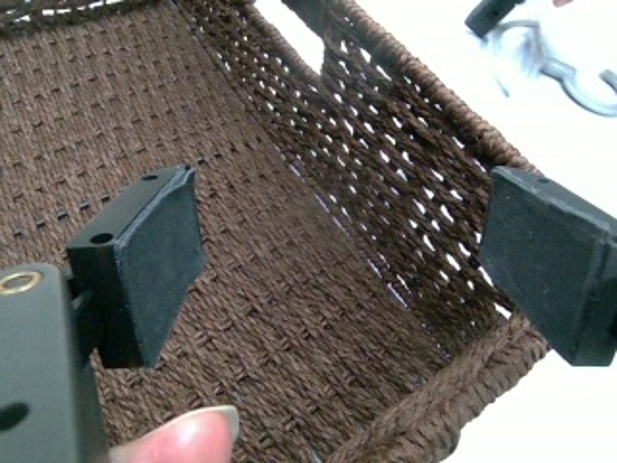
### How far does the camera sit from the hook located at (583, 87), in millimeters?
The depth is 366 millimeters.

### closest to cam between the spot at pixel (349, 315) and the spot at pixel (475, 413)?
It's the spot at pixel (475, 413).

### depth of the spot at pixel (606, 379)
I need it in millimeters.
Somewhere near 224 millimeters.

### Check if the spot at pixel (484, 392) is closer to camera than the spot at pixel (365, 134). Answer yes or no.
Yes.

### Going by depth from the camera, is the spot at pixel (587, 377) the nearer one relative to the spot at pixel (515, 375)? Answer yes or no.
No.

